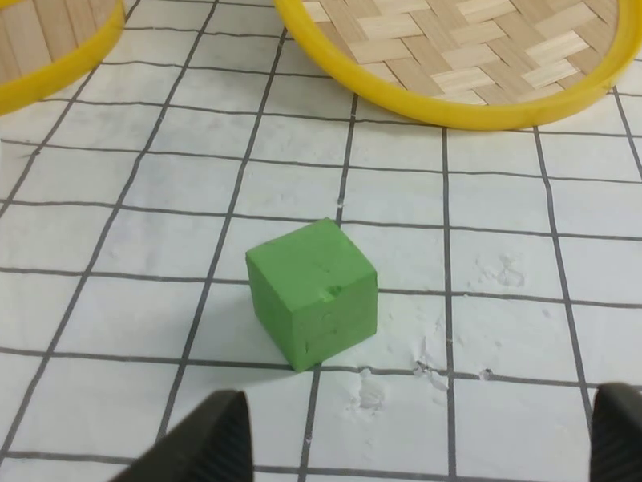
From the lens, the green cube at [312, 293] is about 24.4 cm away.
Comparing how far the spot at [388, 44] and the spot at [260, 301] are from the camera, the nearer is the spot at [260, 301].
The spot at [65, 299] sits 29.3 cm from the camera.
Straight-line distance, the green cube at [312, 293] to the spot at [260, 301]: 3.0 cm.
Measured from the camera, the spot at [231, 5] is 47.6 cm away.
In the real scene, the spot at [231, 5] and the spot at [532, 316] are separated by 30.3 cm, point to point.
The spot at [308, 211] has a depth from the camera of 32.8 cm.
